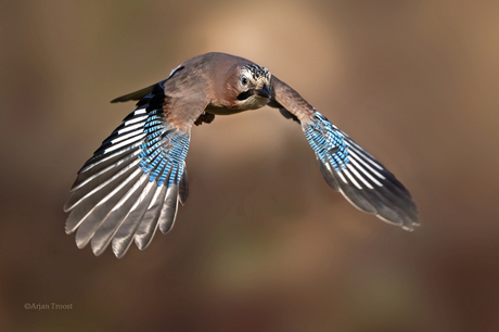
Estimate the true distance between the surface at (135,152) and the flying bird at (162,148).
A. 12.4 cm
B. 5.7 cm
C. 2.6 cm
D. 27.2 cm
C.
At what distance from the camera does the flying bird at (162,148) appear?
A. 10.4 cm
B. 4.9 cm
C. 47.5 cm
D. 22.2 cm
C.
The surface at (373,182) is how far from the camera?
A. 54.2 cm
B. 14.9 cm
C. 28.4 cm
A.
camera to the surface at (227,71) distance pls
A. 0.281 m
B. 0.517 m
B.
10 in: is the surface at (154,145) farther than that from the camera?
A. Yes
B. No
A.
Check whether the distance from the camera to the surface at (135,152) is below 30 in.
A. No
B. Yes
B.
